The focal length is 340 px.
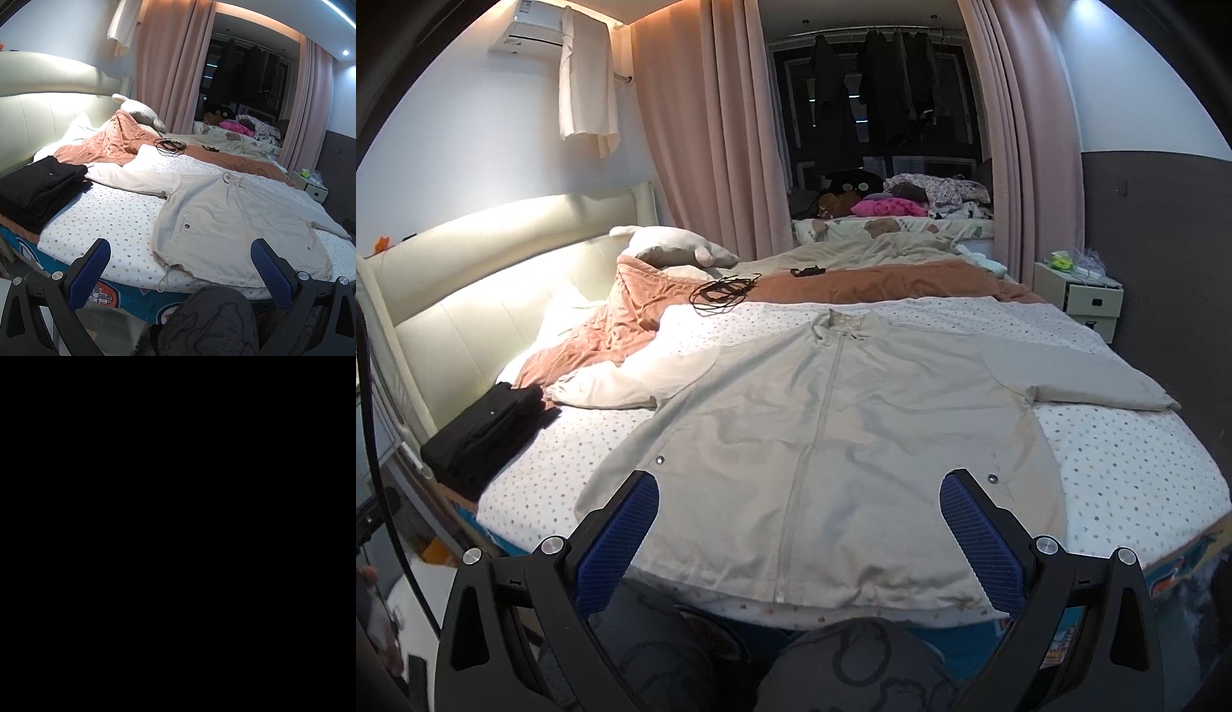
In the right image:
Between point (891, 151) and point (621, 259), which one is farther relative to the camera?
point (891, 151)

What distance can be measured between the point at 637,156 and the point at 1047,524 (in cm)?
239.7

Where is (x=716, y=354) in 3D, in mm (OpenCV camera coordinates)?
(-209, -58, 836)

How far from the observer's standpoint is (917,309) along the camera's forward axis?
35.70 inches

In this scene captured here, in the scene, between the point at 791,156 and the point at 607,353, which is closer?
the point at 607,353

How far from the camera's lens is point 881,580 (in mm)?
260

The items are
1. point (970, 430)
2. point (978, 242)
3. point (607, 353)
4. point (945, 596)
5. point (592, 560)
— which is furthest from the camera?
point (978, 242)

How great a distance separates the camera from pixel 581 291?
1.217 meters

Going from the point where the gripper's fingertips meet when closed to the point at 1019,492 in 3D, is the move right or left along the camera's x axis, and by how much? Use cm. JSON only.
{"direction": "right", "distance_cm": 26.1}

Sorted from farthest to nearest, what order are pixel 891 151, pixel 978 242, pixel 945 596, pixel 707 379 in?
pixel 891 151
pixel 978 242
pixel 707 379
pixel 945 596

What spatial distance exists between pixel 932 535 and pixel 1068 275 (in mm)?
1665

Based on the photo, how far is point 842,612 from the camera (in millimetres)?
261

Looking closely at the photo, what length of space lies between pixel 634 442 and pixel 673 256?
1003 mm

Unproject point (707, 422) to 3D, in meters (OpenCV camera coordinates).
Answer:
(-0.153, 0.075, 0.550)

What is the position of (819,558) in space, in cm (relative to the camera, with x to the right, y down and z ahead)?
(2.1, 17.5, 29.2)

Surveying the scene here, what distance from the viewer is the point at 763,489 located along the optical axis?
15.15 inches

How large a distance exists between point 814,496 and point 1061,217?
1.997m

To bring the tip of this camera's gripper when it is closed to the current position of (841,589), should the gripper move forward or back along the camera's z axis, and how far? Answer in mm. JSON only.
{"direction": "forward", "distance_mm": 138}

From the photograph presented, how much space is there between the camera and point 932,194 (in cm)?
165.1

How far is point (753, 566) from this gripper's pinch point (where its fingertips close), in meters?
0.238

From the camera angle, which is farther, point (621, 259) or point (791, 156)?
point (791, 156)

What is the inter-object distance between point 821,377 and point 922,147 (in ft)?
8.236

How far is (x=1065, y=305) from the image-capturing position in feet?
3.972

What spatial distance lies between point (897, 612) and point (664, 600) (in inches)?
9.33

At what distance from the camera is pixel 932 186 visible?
165.1 cm

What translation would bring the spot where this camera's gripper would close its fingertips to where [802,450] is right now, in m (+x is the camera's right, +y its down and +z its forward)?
(0.004, 0.057, 0.291)

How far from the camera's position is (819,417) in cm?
53.0
